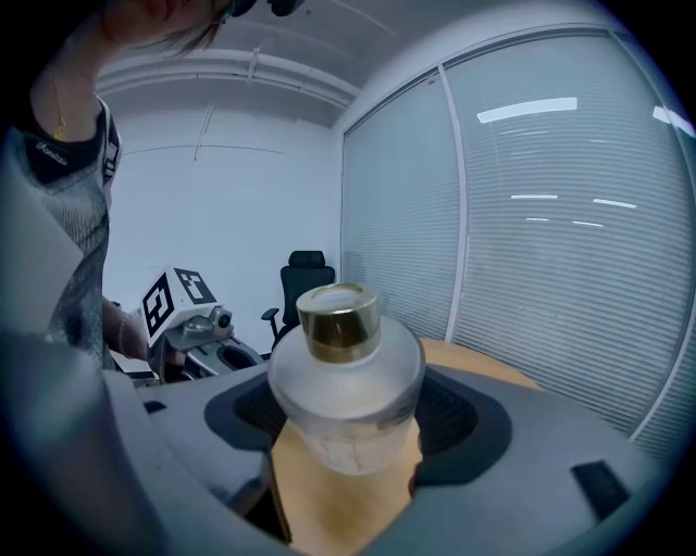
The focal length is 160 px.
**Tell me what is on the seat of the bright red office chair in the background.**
The chair is black, not red.

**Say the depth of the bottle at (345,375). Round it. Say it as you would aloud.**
six centimetres

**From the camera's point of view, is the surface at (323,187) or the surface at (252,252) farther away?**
the surface at (323,187)

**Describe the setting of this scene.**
It is an indoor office-like room with white walls and a glass partition with blinds.

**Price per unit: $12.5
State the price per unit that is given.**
$12.5

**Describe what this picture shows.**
A gripper's jaws are around a frosted glass bottle with a gold-coloured collar, while a person holds another device with black-and-white markers on it nearby.

